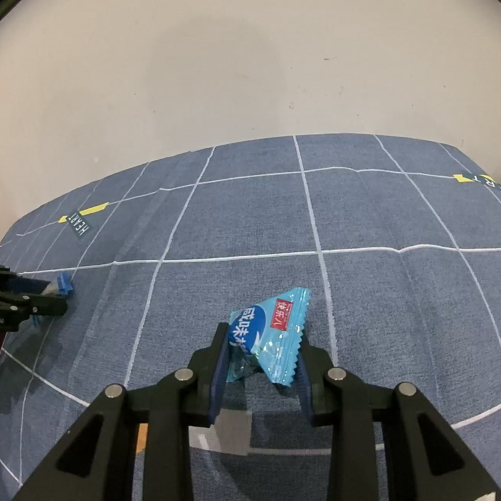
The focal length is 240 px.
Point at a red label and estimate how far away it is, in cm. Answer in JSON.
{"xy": [279, 322], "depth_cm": 10.0}
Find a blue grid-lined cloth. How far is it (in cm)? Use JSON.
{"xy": [437, 286], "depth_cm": 12.8}
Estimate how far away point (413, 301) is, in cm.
12.6
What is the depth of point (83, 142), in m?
0.33
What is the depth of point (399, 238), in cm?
16.1
